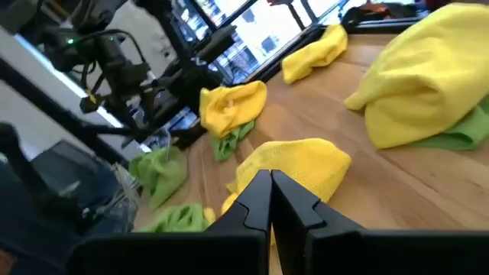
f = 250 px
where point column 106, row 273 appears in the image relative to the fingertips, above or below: Below.
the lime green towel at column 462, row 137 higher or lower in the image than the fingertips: Higher.
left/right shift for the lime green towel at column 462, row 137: 0.21 meters to the right.
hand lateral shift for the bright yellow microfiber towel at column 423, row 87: 0.17 meters to the right.
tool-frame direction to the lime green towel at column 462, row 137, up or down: Down.
